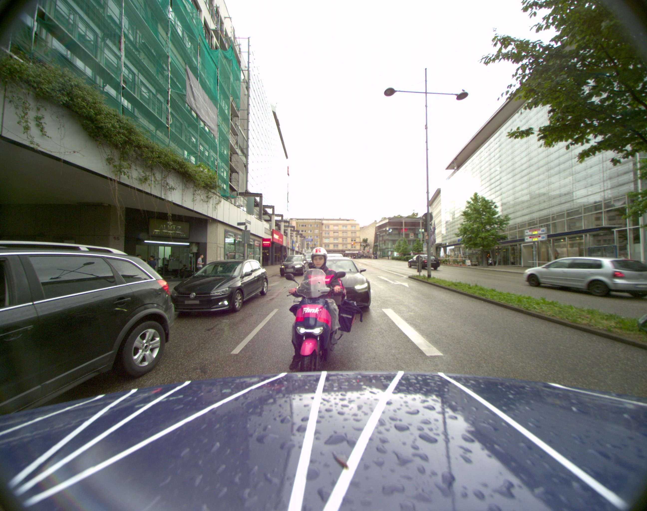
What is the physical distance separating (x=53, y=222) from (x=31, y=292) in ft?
42.3

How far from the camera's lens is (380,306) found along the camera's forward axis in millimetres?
7406

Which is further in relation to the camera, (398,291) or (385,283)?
(385,283)

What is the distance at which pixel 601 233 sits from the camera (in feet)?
73.4

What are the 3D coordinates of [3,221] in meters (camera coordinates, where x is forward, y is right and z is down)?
(11.05, -15.63, -1.78)

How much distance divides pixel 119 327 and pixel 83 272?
2.41 feet

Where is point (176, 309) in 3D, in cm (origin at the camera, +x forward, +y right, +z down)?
(542, -354, 123)

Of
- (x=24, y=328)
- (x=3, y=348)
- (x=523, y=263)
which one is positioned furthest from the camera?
(x=523, y=263)

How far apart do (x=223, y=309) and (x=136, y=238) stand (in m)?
9.80

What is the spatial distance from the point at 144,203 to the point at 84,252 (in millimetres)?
4084

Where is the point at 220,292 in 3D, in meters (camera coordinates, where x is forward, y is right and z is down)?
(5.87, -2.70, 0.89)

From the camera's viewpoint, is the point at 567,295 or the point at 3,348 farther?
the point at 567,295

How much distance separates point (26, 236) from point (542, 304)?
21.2 meters

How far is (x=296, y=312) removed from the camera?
322 centimetres

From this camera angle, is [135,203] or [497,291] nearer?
[497,291]

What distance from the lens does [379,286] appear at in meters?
11.2

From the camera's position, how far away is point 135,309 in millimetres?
2938

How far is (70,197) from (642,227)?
2833cm

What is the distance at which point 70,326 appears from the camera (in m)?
2.20

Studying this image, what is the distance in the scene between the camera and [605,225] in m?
21.9

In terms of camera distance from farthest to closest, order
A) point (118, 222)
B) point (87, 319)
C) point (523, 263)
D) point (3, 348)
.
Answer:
1. point (523, 263)
2. point (118, 222)
3. point (87, 319)
4. point (3, 348)

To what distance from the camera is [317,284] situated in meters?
3.33

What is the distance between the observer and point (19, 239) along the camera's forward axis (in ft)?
36.7
